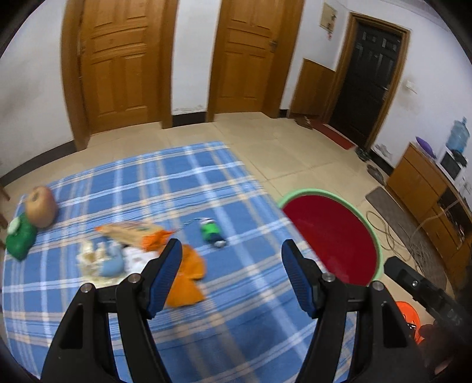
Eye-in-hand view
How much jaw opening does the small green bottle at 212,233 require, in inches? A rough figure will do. 1 in
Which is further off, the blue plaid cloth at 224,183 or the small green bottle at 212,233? the blue plaid cloth
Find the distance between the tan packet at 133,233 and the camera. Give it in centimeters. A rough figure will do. 17 cm
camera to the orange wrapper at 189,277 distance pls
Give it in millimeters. 172 mm
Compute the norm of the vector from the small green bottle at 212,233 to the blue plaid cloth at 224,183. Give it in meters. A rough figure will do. 0.12 m
